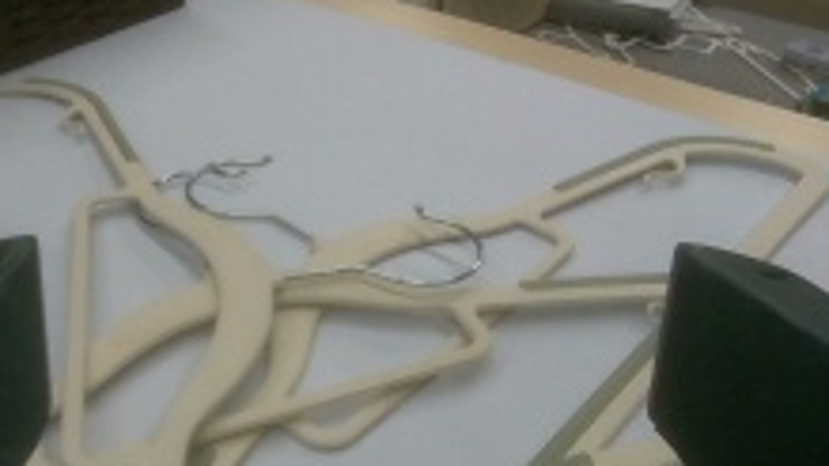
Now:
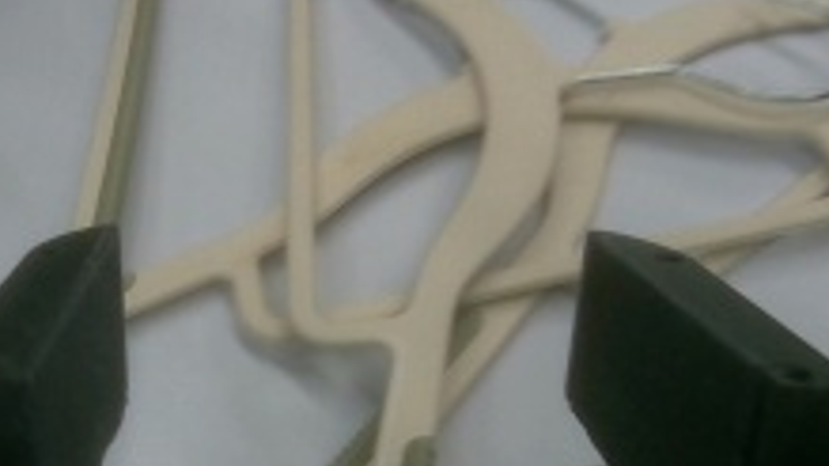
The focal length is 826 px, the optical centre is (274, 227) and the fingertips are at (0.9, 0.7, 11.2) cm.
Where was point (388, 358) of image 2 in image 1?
out of view
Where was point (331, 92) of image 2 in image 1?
[103, 296]
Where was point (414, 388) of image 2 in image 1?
out of view
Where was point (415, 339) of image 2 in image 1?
[159, 464]
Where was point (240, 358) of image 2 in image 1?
out of view
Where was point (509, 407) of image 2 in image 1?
out of view
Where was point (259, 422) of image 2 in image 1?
out of view
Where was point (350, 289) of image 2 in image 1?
[110, 440]
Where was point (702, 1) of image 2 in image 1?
[380, 222]
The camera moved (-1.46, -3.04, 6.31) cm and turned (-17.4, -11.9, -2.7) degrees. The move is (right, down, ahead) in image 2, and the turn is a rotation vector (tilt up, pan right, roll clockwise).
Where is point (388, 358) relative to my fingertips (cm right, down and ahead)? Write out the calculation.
Same point in image 1: out of view, so can't triangulate
Estimated depth: about 18.7 cm
Right of the camera = (x - centre x) * depth / focal length = (388 - 274) * 18.7 / 826 = 2.6 cm
Down from the camera = (y - centre y) * depth / focal length = (358 - 227) * 18.7 / 826 = 3.0 cm
From the fingertips = (right, down, depth) - fingertips = (2.6, 3.0, 18.7) - (0.9, 0.7, 11.2) = (1.7, 2.3, 7.5) cm
Between the fingers? no
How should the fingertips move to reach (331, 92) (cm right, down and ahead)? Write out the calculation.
Same point in image 1: (103, 296)
Lens distortion: small
With the camera's turn undone = (103, 296) rotated by (17.4, 11.9, 2.7) degrees = (279, 38)
Shift in y = 38 - 92 = -54 px
Pixels from centre = 38 - 227 = -189 px
Depth = (focal length * move down - pixels from centre * move ahead) / shift = (826 * (-3.04) - (-189) * 6.31) / (-54) = (-2511.04 - (-1192.59)) / (-54) = -1318.45 / (-54) = 24.4 cm
Right of the camera = (x - centre x) * depth / focal length = (331 - 274) * 24.4 / 826 = 1.7 cm
Down from the camera = (y - centre y) * depth / focal length = (92 - 227) * 24.4 / 826 = -4.0 cm
From the fingertips = (right, down, depth) - fingertips = (1.7, -4.0, 24.4) - (0.9, 0.7, 11.2) = (0.8, -4.7, 13.2) cm
Between the fingers? no
